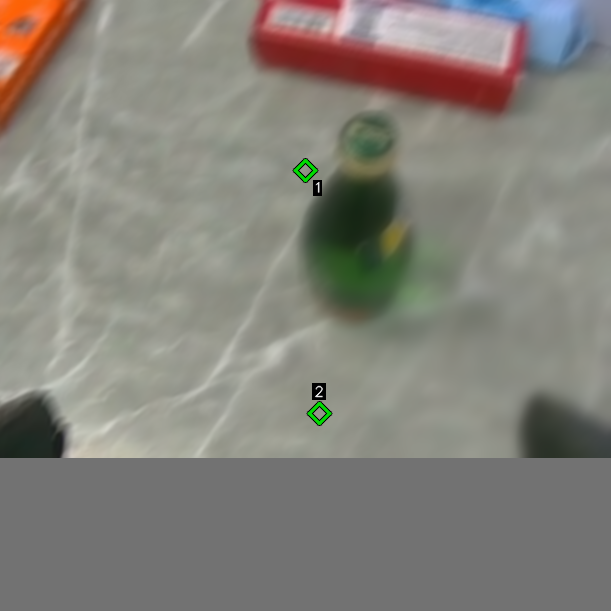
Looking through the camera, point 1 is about 58.2 centimetres away.
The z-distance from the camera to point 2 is 51.1 centimetres.
